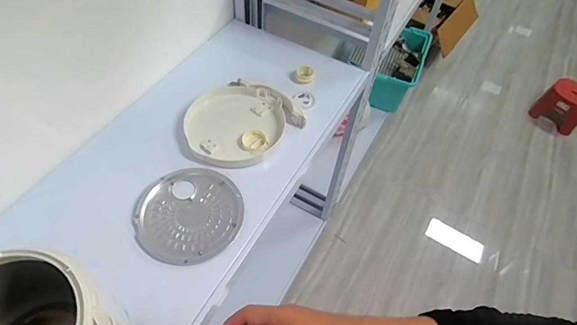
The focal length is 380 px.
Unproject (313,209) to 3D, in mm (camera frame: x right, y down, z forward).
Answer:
(107, 200, 1638)

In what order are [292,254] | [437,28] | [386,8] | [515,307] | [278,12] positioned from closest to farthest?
[386,8], [278,12], [292,254], [515,307], [437,28]

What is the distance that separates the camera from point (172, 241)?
65.3cm

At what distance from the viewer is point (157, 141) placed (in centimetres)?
78.2

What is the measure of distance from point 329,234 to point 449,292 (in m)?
0.539

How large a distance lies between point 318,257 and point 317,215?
0.186 meters

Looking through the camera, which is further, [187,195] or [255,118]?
[255,118]

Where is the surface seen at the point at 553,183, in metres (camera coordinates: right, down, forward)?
(1.348, 0.105, 1.957)

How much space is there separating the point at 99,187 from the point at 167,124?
0.184 m

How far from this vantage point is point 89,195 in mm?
725

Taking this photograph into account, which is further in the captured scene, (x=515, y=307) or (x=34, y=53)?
(x=515, y=307)

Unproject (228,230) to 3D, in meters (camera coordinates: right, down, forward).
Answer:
(-0.105, 0.120, 0.672)

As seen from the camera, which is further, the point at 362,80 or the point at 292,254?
the point at 292,254

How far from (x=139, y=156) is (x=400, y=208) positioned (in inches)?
55.11

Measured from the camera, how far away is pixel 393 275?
5.356 feet

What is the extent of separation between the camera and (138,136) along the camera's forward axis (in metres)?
0.790

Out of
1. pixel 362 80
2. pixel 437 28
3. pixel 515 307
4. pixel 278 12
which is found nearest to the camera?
pixel 362 80

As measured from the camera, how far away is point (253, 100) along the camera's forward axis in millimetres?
852

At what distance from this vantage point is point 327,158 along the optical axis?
1.651m

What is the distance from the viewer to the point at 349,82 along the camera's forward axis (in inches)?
37.69

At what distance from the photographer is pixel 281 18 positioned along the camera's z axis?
45.42 inches

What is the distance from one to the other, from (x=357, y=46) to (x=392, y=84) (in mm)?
948

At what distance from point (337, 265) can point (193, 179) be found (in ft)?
3.494
